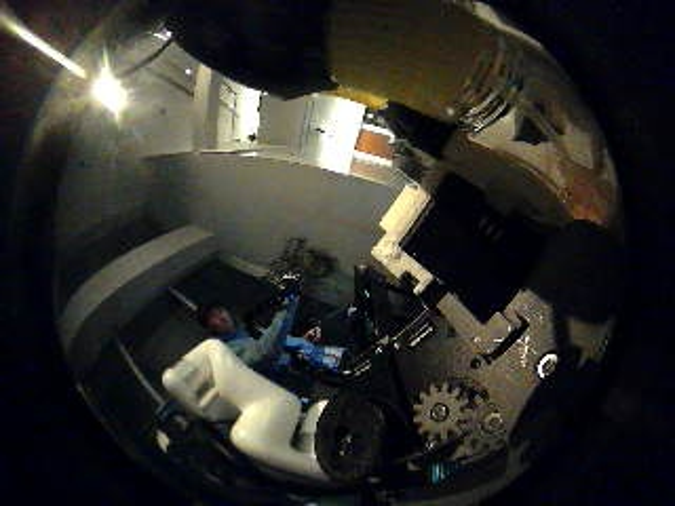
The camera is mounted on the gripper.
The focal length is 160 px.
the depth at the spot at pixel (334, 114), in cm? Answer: Somewhere near 387.0 centimeters.
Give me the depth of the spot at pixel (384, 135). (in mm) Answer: I'd estimate 4170 millimeters.
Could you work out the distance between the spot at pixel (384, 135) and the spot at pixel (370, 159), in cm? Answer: Looks like 91.7 centimeters.
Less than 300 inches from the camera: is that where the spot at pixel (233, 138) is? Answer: Yes
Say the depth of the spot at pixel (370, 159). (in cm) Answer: It's roughly 444.7 centimeters from the lens.
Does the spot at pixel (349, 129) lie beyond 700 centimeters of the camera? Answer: No
